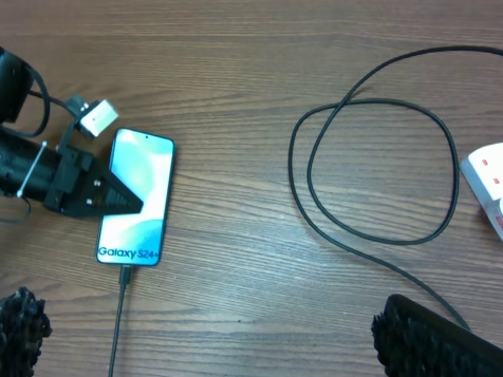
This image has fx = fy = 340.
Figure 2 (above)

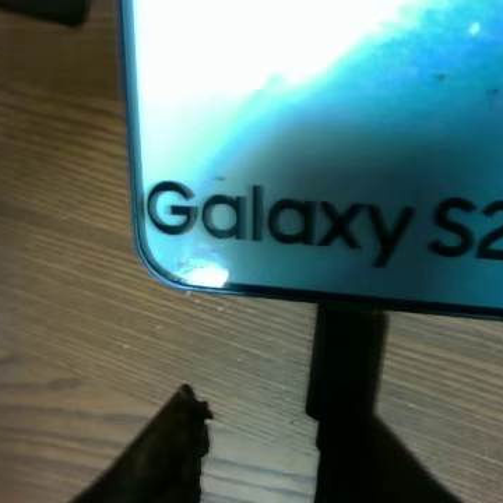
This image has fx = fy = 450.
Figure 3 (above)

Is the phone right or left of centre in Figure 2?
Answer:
left
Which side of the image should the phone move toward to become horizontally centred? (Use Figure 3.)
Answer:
left
